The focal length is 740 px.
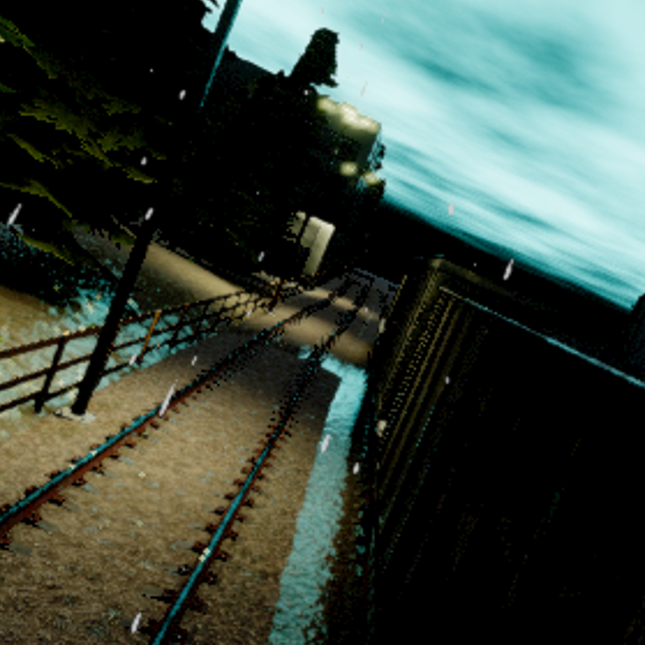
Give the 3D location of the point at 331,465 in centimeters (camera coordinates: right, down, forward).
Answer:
(29, 309, 1571)

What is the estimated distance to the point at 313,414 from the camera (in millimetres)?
19551

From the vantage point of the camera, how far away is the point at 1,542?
27.9 feet

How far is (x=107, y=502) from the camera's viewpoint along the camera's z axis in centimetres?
1043

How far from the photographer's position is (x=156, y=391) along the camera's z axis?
641 inches

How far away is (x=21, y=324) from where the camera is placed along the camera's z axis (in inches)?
647

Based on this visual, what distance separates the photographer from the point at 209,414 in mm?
16072

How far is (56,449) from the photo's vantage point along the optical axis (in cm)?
1163

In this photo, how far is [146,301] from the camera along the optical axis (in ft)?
76.6

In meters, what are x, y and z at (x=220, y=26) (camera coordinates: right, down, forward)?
(-1.43, -4.56, 12.64)

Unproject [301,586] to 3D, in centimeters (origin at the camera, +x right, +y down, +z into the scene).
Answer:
(-23, 358, 996)

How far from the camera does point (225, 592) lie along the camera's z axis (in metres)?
9.02
